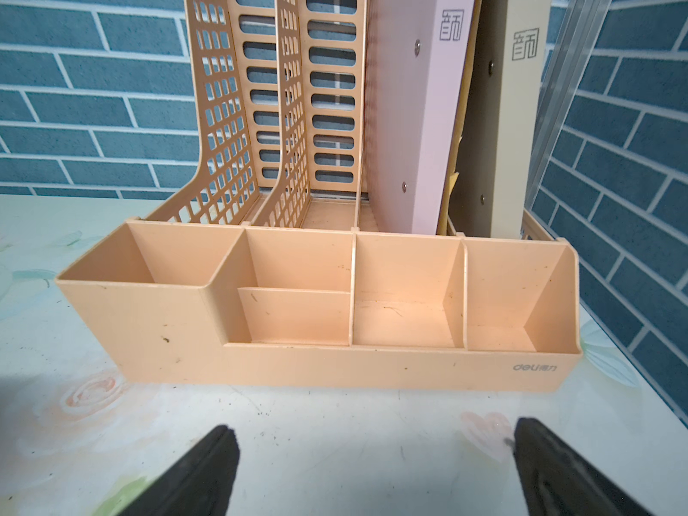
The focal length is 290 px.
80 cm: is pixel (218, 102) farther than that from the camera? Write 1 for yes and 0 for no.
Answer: 0
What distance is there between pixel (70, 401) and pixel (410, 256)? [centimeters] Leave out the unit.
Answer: 26.3
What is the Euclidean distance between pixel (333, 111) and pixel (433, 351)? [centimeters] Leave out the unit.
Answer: 33.6
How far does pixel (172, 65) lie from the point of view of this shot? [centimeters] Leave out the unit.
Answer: 41.2
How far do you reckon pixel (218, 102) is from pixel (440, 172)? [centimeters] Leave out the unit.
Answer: 27.9
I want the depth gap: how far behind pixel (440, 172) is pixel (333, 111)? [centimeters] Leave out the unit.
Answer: 21.1
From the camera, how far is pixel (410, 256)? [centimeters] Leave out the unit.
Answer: 21.6
